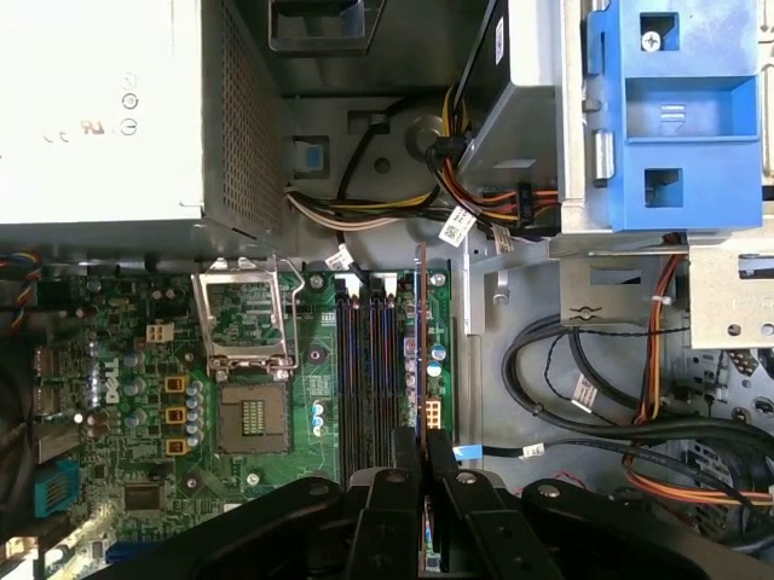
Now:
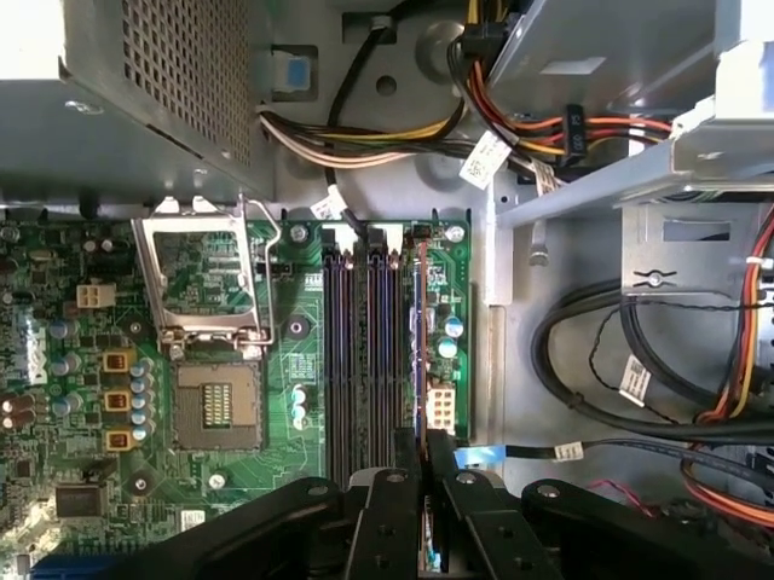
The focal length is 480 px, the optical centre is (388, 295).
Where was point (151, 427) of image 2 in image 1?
[201, 436]
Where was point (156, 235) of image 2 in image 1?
[208, 285]
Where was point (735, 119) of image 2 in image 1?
[574, 233]
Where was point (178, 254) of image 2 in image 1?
[222, 299]
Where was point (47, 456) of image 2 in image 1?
[118, 461]
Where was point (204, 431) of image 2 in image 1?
[243, 439]
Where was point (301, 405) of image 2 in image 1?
[320, 416]
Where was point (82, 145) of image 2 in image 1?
[183, 237]
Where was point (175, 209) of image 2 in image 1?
[225, 267]
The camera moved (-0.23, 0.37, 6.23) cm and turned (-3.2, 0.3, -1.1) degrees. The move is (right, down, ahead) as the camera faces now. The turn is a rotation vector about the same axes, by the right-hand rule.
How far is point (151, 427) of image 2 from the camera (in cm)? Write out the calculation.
Same point in image 1: (201, 436)
Lens distortion: small
Corrected for the turn = (201, 436) rotated by (3.2, -0.3, 1.1) degrees = (198, 404)
Disparity in x = 198 - 151 = 47 px
Pixels from centre = 198 - 388 = -190 px
Depth = (focal length · move right - pixels from centre · move ahead) / disparity = (480 · (-0.23) - (-190) · 6.23) / 47 = (-110.4 - (-1183.7)) / 47 = 1073.3 / 47 = 22.8 cm
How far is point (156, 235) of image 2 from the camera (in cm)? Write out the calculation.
Same point in image 1: (208, 285)
Lens distortion: small
Corrected for the turn = (208, 285) rotated by (3.2, -0.3, 1.1) degrees = (205, 255)
Disparity in x = 205 - 156 = 49 px
Pixels from centre = 205 - 388 = -183 px
Depth = (focal length · move right - pixels from centre · move ahead) / disparity = (480 · (-0.23) - (-183) · 6.23) / 49 = (-110.4 - (-1140.09)) / 49 = 1029.69 / 49 = 21.0 cm
